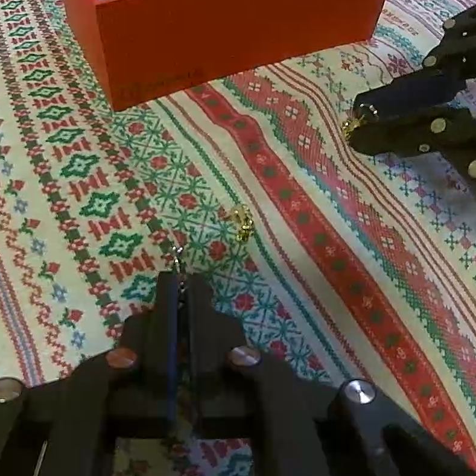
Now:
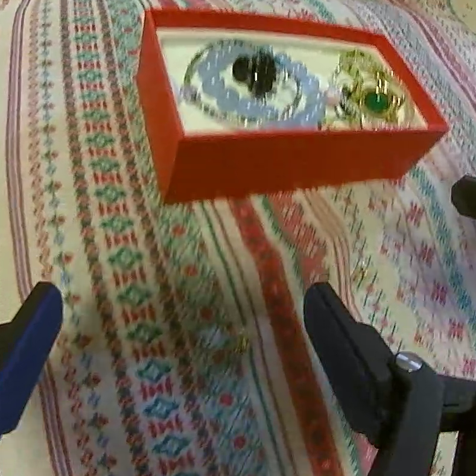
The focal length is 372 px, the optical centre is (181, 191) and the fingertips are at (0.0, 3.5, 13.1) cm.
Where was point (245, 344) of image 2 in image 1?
[246, 225]
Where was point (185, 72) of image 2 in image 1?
out of view
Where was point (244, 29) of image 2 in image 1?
out of view
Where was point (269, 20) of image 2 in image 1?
out of view
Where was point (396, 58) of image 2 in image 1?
out of view
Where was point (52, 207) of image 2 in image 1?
out of view
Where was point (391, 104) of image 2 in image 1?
out of view
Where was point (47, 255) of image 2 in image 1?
out of view
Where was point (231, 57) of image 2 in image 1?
out of view
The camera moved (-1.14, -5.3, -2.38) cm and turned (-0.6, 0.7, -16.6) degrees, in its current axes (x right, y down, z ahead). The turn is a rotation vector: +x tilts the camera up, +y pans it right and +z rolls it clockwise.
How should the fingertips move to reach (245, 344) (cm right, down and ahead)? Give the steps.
Match in image 1: (246, 225)
Lens distortion: too large to triangulate
Depth by eye ≈ 16.0 cm
Right of the camera ≈ 3.0 cm
Down from the camera ≈ 7.1 cm
Offset = (right, down, depth) − fingertips = (3.0, 7.1, 16.0) − (0.0, 3.5, 13.1) = (3.0, 3.6, 2.9) cm
Between the fingers? no
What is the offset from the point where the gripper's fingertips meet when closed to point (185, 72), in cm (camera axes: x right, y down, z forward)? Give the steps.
Match in image 1: out of view, so can't triangulate
Depth by eye ≈ 18.6 cm
Right of the camera ≈ 0.2 cm
Down from the camera ≈ -6.2 cm
Offset = (right, down, depth) − fingertips = (0.2, -6.2, 18.6) − (0.0, 3.5, 13.1) = (0.2, -9.7, 5.5) cm
Between the fingers? no
